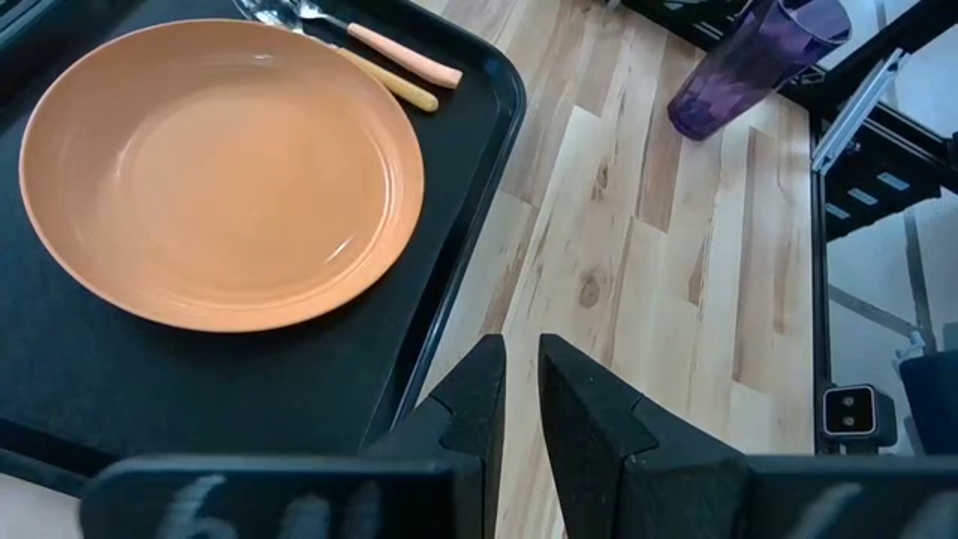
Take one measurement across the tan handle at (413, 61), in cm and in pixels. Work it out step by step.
True size ≈ 11.0 cm
Opposite edges: (347, 31), (458, 82)
Size in pixels = √((458 - 347)² + (82 - 31)²) = 122 px
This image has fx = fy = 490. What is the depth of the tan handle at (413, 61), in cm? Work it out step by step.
Distance = focal length · true size / size in pixels = 490 · 11.0 / 122 = 44.2 cm
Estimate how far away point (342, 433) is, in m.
0.32
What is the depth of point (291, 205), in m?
0.36
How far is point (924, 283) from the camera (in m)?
2.03
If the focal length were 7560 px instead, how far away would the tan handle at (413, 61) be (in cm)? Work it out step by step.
Distance = focal length · true size / size in pixels = 7560 · 11.0 / 122 = 681.6 cm
